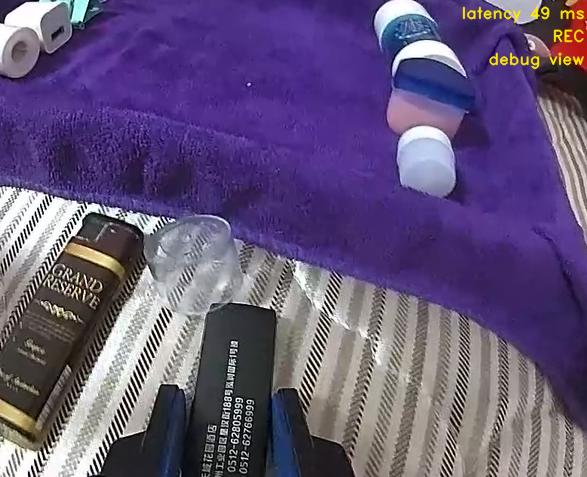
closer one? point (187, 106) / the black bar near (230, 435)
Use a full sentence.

For point (187, 106) versus the black bar near (230, 435), closer to the camera is the black bar near (230, 435).

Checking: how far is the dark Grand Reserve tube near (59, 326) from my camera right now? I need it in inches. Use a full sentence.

The depth at the dark Grand Reserve tube near (59, 326) is 4.7 inches.

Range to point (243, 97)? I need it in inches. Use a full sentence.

The range from the camera to point (243, 97) is 8.3 inches.

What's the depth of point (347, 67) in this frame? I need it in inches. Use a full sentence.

Looking through the camera, point (347, 67) is about 9.6 inches away.

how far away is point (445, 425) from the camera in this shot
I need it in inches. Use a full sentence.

From the lens, point (445, 425) is about 5.0 inches away.

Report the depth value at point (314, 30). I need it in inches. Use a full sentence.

The range from the camera to point (314, 30) is 10.5 inches.

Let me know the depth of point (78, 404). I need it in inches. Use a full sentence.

Point (78, 404) sits 4.5 inches from the camera.

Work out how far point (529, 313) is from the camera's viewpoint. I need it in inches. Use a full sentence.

The camera is separated from point (529, 313) by 5.5 inches.

